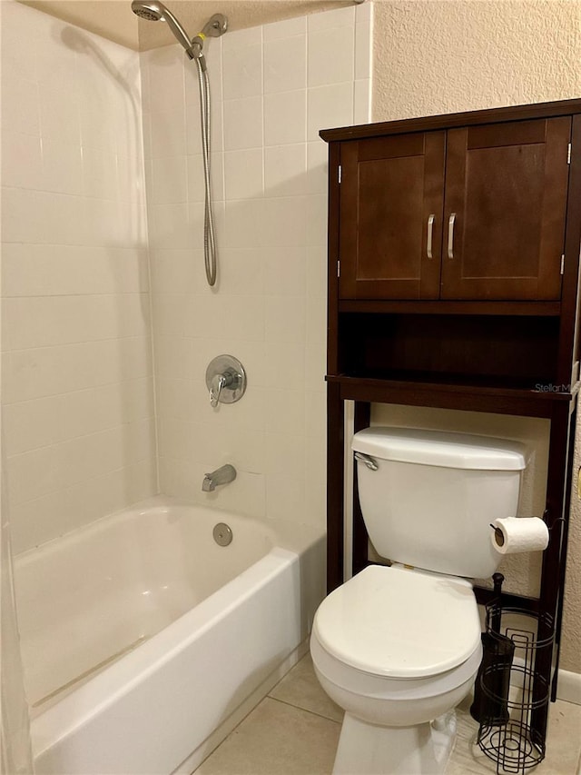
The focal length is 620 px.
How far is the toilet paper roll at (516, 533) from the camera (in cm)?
154.6
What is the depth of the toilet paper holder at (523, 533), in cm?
160.4
